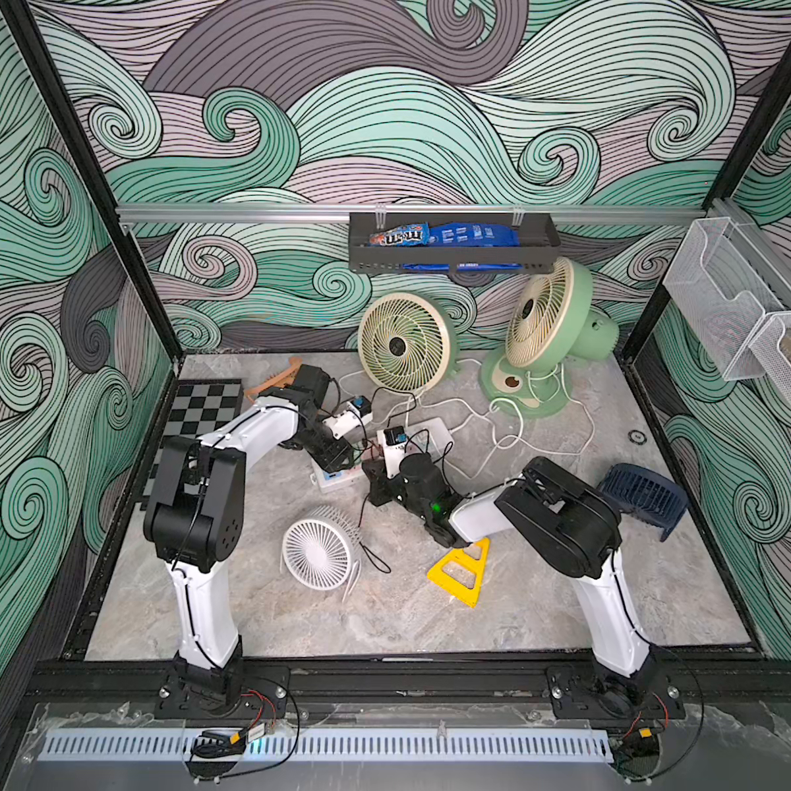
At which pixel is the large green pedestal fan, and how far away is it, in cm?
(554, 324), 87.6 cm
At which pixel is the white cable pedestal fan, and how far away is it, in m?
(528, 379), 1.104 m
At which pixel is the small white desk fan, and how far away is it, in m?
(318, 549), 0.799 m
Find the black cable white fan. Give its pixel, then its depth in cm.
(321, 551), 79.7 cm
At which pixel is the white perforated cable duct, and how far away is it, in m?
(123, 745), 0.709 m
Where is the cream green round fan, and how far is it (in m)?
(408, 343), 1.052 m
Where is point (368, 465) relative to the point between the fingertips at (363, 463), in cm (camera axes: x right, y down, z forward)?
1.0, -0.1, -2.5
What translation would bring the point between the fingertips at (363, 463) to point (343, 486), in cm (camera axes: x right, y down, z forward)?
-4.1, 4.5, -0.5
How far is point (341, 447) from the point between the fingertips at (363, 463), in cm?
12.7
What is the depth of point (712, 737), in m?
0.711
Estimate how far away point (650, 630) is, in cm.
80.6
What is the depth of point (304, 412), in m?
0.737
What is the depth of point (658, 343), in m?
1.159
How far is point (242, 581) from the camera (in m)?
0.865
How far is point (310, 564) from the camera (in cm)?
81.0
